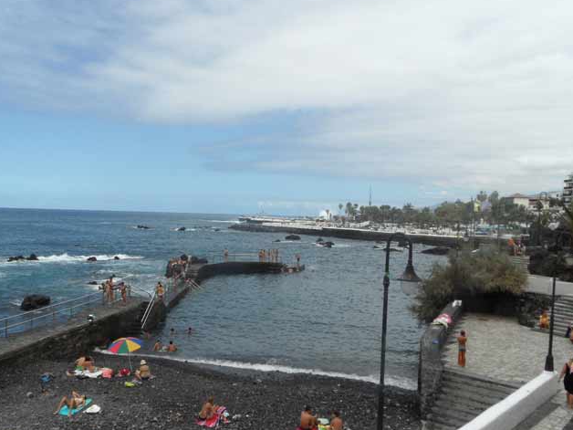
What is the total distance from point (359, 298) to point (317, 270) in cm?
1763

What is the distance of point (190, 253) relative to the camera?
7380cm

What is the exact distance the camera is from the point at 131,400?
14.4 meters

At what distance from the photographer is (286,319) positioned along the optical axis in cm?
2919

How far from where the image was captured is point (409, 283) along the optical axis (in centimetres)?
788

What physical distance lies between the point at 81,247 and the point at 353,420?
7054cm

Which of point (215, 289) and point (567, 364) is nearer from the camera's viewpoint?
point (567, 364)

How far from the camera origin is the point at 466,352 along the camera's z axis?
16.7m

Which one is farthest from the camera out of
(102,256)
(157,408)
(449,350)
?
(102,256)

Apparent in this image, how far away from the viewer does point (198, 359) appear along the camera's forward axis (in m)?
20.7

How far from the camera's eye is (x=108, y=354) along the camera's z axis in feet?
63.1

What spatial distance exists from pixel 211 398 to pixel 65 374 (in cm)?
578

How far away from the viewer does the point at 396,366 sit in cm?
2058

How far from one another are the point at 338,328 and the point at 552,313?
15551mm

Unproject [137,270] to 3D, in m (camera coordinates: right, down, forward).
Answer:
(-15.34, 5.74, 49.82)

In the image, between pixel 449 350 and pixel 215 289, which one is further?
pixel 215 289

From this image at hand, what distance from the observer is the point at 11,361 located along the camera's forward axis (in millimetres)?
15469

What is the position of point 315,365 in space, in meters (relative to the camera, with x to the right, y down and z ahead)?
(1.19, 6.31, 20.58)

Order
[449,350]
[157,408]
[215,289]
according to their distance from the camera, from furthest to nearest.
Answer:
[215,289] > [449,350] > [157,408]

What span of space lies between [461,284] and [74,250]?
204ft

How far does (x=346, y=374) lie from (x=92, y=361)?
9529mm

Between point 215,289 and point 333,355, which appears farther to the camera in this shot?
point 215,289

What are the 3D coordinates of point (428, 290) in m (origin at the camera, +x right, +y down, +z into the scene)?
(6.75, 3.64, 23.96)
